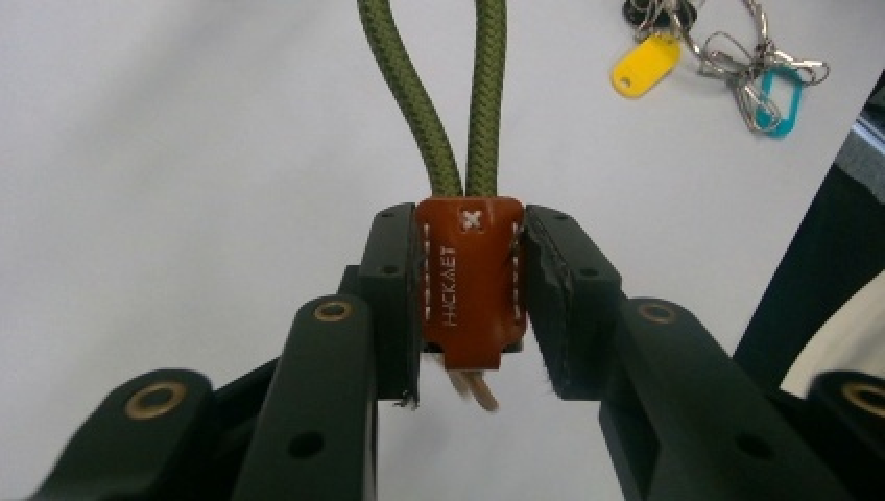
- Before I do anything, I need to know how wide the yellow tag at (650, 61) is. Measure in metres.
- 0.020 m
